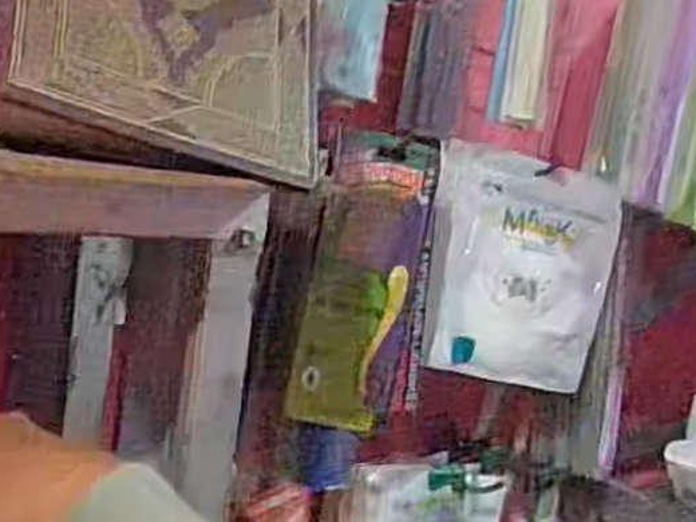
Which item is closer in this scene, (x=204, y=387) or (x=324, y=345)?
(x=204, y=387)

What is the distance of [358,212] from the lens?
629mm

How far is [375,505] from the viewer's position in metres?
0.785

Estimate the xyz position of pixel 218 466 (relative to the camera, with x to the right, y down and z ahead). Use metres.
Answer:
(-0.066, 0.104, 0.472)

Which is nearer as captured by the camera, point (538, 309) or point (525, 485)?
point (538, 309)

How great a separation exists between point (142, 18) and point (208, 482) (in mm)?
230

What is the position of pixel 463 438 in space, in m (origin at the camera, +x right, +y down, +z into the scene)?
(0.108, 0.166, 0.875)

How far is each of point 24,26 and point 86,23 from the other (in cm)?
2.7

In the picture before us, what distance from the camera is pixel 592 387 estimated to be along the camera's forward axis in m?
0.847

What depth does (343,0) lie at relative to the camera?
2.101ft

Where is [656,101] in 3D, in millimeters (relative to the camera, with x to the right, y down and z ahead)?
(252, -131, 766)

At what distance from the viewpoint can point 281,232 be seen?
2.209 ft

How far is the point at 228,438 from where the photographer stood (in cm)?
47.8

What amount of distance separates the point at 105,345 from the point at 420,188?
0.780 ft

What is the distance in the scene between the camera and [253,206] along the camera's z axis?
460mm

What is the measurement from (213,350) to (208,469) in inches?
2.41

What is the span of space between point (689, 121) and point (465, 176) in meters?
0.192

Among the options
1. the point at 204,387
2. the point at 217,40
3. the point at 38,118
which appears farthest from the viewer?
the point at 204,387

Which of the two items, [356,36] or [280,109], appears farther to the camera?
[356,36]

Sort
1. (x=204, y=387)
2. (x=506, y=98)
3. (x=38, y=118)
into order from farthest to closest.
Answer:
(x=506, y=98), (x=204, y=387), (x=38, y=118)

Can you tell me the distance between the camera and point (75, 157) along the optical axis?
13.68 inches

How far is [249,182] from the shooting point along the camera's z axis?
39.3cm

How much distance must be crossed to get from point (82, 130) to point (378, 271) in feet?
1.055
